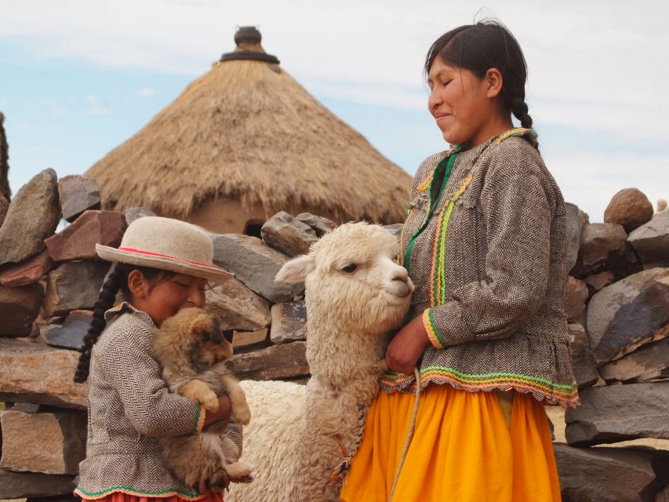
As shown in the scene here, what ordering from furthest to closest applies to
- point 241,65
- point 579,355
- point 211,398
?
point 241,65 > point 579,355 > point 211,398

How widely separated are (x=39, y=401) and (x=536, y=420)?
8.68ft

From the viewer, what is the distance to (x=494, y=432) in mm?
2330

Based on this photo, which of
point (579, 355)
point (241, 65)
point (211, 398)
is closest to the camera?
point (211, 398)

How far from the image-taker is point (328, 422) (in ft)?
8.62

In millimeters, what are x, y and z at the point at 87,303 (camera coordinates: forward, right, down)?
(4163, -1233, 260)

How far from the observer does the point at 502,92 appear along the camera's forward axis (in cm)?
256

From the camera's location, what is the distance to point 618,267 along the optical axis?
394 cm

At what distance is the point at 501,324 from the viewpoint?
2292 mm

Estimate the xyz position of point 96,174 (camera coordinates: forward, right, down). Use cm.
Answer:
(1123, -320, -103)

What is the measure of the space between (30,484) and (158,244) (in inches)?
85.6

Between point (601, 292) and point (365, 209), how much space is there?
663 cm

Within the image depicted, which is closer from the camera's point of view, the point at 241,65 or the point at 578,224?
the point at 578,224

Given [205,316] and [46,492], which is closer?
[205,316]

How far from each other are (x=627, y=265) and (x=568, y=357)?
1.64m

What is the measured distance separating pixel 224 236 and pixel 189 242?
1.61m

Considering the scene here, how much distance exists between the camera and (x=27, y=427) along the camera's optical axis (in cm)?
411

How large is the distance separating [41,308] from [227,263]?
1.00 metres

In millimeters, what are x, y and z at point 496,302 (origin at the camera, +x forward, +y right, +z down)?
(2269, 443, 141)

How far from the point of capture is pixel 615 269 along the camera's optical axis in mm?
3951

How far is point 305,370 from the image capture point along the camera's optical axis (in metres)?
4.18

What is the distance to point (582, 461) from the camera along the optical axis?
12.4 feet
